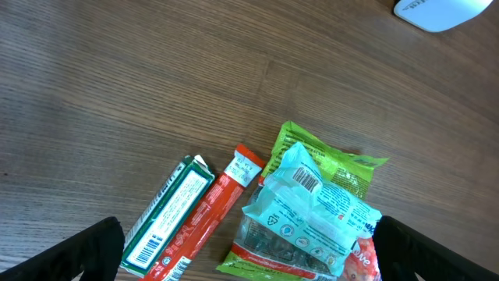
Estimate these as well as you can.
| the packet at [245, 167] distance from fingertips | 6 in. |
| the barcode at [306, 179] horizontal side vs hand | Right. |
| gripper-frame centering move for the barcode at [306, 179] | 2 in right; 2 in down. |
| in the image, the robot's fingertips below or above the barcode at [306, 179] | Below. |
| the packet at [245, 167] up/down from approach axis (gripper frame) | 2 in down. |
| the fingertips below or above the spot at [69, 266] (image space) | Above. |
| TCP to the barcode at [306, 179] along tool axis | 5 in. |
